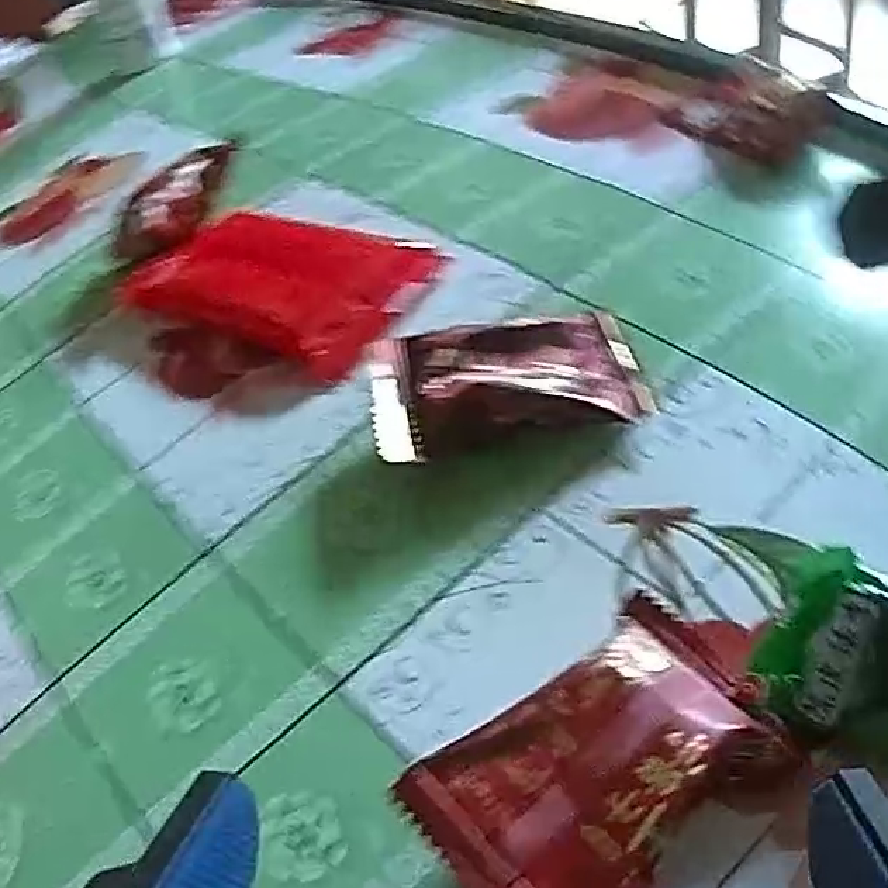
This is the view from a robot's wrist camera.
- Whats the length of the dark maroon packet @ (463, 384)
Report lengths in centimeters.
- Roughly 7.4 cm at its longest.
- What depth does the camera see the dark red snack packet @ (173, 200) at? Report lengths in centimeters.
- The dark red snack packet @ (173, 200) sits about 29.3 cm away.
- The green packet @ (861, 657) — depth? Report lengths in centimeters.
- It's 16.7 cm away.
